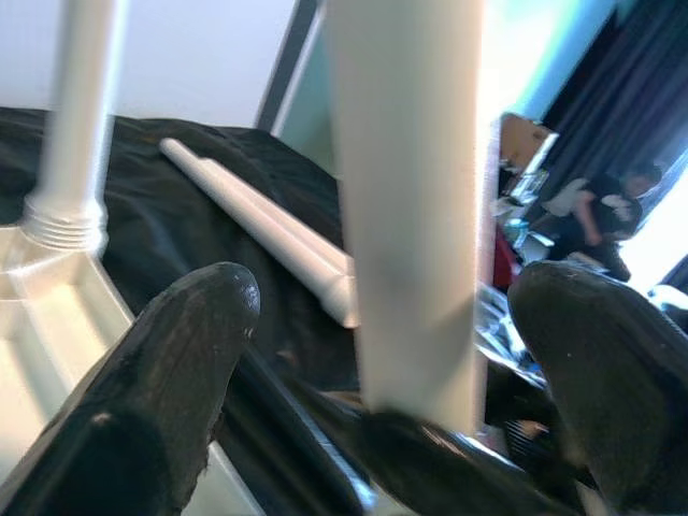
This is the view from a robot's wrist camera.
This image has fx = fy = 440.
Distance between point 642,361 and point 266,237 please
Measure in cm. Just the number.
49.9
Depth reading at point 266,237? Measure in cm. Just the number.
54.0
Is point 642,361 at a shallower depth than point 43,226?
yes
Depth estimate for point 259,439, please. Measure in cm. Just the number.
29.8
